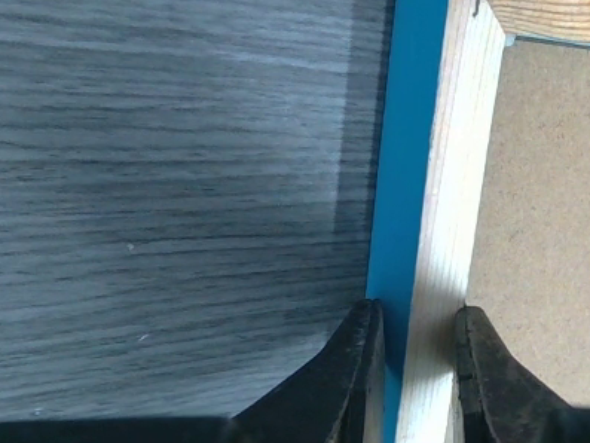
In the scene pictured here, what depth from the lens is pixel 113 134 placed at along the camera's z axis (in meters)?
0.12

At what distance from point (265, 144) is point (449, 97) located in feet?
0.12

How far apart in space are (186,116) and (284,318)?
0.05 meters

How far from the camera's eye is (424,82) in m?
0.13

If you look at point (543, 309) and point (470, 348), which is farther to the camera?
point (543, 309)

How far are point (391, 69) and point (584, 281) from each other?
84 mm

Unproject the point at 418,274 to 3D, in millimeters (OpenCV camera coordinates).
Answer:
(26, 11, 134)

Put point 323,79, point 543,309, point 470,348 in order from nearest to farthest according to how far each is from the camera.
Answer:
point 470,348
point 323,79
point 543,309

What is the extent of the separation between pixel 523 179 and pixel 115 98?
3.56 inches

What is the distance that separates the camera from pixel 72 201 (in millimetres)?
121

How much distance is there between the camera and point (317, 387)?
93 millimetres

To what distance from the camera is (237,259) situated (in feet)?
0.44

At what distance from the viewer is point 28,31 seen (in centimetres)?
11.1

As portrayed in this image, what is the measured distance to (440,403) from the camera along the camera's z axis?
149 millimetres

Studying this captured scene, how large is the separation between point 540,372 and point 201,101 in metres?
0.12

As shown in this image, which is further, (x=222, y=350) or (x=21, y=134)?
(x=222, y=350)

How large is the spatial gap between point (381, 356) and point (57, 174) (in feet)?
0.22

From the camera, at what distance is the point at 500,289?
15.6 centimetres

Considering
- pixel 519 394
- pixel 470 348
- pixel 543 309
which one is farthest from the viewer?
pixel 543 309

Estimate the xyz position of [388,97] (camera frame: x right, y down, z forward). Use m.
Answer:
(0.020, -0.026, 0.135)

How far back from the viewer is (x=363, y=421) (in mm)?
84

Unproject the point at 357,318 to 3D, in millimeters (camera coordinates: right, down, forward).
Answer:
(13, 19, 128)

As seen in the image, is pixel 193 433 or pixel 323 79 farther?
pixel 323 79
